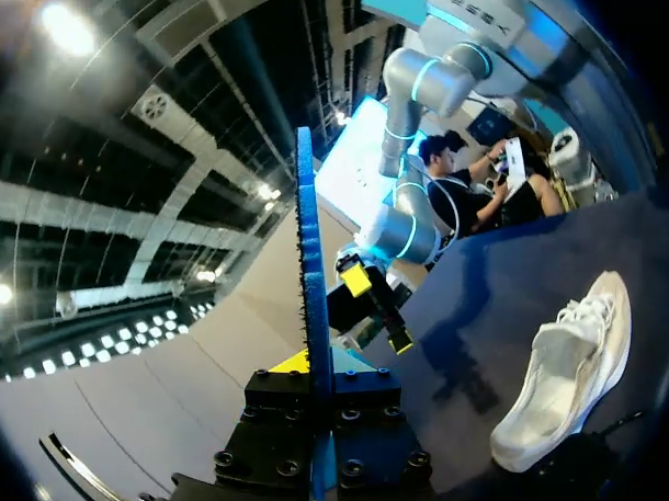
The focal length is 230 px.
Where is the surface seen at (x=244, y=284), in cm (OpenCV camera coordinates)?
(-111.6, 41.6, 269.3)

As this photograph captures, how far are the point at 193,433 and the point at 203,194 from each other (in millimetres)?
5051

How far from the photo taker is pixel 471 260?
28.97 inches

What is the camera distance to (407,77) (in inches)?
14.53

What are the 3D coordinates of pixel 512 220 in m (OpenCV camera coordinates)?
(1.036, -0.182, 1.048)

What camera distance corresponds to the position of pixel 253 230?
7.177 metres

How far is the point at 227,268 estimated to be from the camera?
7.175 m

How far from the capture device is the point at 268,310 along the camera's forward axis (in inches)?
104.88

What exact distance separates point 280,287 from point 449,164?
6.972 ft

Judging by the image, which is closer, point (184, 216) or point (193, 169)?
point (193, 169)

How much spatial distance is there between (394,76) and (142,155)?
4663 millimetres

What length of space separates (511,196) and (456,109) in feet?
3.323

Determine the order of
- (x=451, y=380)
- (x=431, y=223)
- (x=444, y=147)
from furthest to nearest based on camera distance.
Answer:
(x=444, y=147), (x=431, y=223), (x=451, y=380)

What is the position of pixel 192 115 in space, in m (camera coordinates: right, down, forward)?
(-2.684, -2.631, 3.277)

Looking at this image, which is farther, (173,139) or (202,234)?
(202,234)

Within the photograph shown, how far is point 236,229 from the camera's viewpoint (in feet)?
21.931

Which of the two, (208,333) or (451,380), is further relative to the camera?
(208,333)

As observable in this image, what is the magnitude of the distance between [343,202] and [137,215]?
14.324 ft

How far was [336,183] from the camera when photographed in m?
2.097

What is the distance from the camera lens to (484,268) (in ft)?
2.004

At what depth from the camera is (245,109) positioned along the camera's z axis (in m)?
4.126

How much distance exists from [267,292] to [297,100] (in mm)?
4956

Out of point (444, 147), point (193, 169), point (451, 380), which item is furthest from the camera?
point (193, 169)
